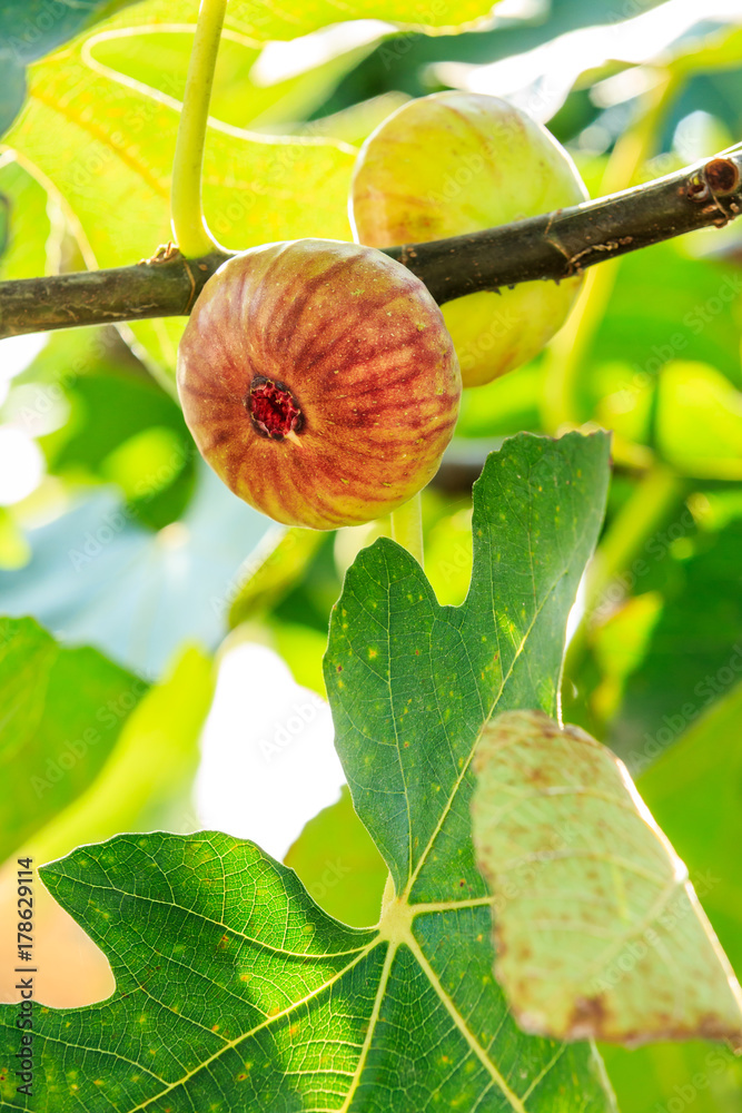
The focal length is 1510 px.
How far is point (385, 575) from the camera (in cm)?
26.9
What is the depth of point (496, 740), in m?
0.218
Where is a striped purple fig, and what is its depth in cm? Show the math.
Pixel: (318, 382)
Edge pixels: (245, 253), (394, 509)
Size in pixels = √((394 − 245)² + (509 − 253)²) = 296 px
Real size ≈ 4.9 cm
Depth = focal length × real size ÷ size in pixels = 1510 × 4.9 ÷ 296 = 25.0 cm
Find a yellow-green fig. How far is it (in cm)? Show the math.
Pixel: (462, 198)
Edge pixels: (426, 98), (526, 358)
Size in pixels = √((526 − 426)² + (358 − 98)²) = 279 px
Real size ≈ 5.4 cm
Depth = focal length × real size ÷ size in pixels = 1510 × 5.4 ÷ 279 = 29.2 cm
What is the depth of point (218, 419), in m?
0.258
